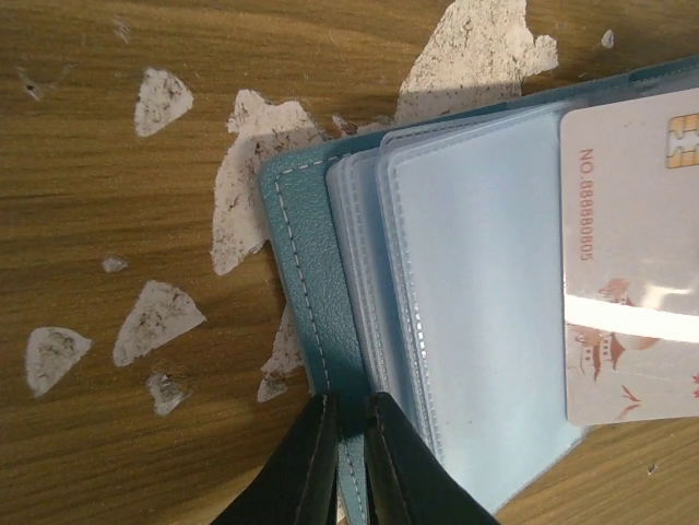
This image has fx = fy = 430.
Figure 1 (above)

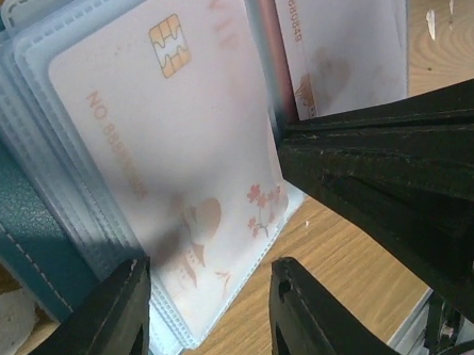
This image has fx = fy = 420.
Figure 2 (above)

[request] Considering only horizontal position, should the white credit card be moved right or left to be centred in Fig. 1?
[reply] Left
